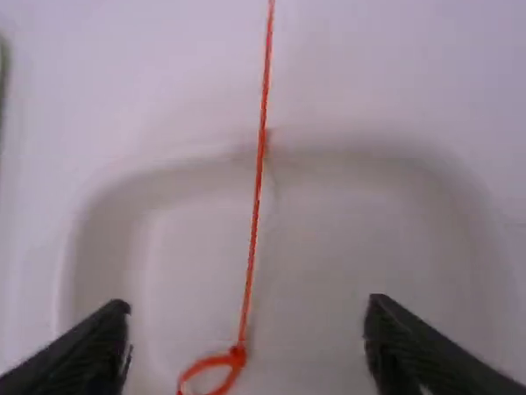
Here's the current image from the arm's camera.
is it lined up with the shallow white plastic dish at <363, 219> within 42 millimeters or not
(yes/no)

no

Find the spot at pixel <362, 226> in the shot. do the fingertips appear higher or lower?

lower

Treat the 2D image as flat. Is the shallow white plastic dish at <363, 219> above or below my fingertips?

above

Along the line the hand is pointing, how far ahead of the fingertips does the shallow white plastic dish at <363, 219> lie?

74 millimeters

